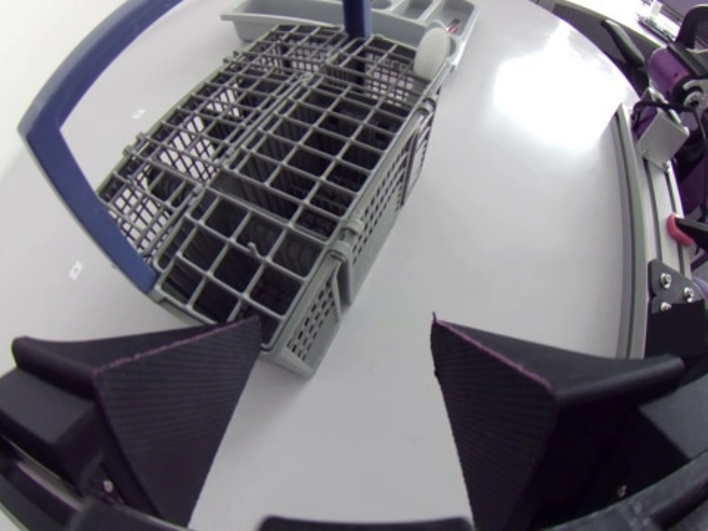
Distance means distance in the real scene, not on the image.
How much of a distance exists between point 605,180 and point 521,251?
0.178 meters

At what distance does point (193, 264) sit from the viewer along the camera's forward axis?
0.135m

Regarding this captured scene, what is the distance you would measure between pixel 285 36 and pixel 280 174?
5.51 inches

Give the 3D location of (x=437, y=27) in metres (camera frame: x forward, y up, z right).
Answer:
(0.163, 0.146, 0.051)

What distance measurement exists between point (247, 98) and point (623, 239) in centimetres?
37.3

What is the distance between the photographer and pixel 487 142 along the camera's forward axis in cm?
32.2

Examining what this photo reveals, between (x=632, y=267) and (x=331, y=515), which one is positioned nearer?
(x=331, y=515)

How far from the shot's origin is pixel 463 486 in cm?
19.1

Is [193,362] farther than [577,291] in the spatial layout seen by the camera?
No

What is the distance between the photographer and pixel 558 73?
401 millimetres

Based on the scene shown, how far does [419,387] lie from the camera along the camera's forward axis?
0.732ft

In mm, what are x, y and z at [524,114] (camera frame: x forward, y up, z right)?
(346, 185, 212)

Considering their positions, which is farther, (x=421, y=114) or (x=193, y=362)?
(x=421, y=114)

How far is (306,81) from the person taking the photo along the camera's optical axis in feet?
0.588

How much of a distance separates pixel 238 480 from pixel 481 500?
199 millimetres

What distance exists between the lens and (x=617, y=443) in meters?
0.036

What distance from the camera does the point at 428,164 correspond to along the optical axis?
12.08 inches

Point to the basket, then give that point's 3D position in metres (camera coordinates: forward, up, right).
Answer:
(292,174), at (0.155, 0.043, -0.030)
